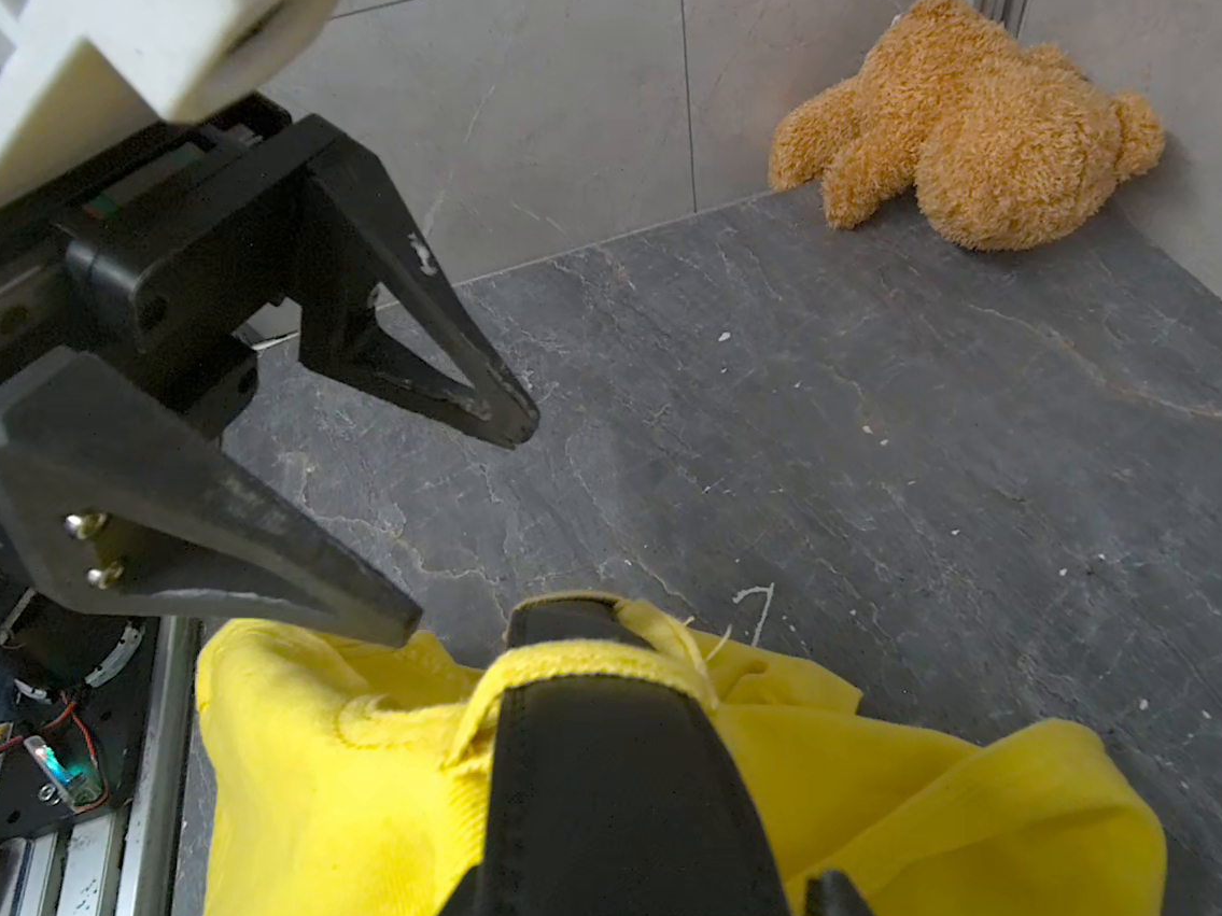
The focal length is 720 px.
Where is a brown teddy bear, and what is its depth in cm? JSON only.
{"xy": [978, 117], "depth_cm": 48.4}
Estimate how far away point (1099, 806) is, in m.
0.283
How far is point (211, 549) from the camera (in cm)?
14.7
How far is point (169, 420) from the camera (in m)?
0.136
